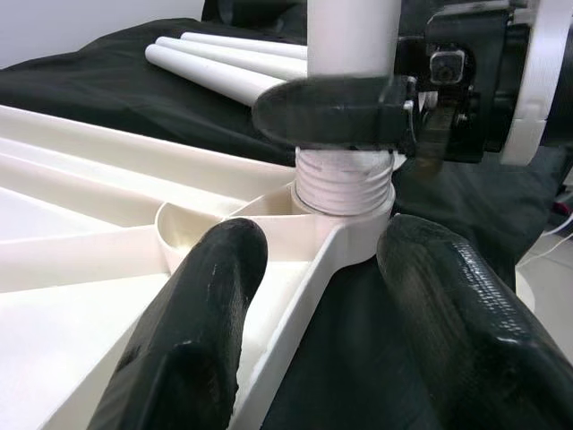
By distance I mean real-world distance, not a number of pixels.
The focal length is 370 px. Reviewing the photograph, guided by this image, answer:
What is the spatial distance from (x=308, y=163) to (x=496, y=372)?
0.398 feet

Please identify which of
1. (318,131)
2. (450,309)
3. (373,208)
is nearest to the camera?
(450,309)

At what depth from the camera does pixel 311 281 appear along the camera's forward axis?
161 mm

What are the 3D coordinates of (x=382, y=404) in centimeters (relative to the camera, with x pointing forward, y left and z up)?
(15.5, -4.0, -8.1)

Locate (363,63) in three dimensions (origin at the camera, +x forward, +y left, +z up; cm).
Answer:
(13.4, -2.8, 5.6)

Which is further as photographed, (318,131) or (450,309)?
(318,131)

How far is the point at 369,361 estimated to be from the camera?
16.9cm

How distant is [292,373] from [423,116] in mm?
122

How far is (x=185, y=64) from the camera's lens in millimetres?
367

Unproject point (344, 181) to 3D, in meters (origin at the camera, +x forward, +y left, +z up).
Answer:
(0.163, -0.025, 0.015)

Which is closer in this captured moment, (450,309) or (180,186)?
(450,309)

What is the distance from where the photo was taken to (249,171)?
22.2 centimetres

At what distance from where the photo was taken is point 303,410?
15.2 cm

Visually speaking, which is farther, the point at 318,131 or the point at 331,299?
the point at 331,299

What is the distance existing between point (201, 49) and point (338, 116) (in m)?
0.312

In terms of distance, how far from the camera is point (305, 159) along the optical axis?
16.5 centimetres

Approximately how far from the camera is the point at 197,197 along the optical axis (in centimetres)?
23.0

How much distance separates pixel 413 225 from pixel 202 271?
0.168 feet

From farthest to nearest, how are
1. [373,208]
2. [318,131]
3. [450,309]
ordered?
[373,208] → [318,131] → [450,309]

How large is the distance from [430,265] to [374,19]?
0.097 meters

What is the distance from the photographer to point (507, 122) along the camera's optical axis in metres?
0.129

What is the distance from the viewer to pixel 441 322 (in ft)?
0.214

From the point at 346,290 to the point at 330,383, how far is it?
2.06 inches
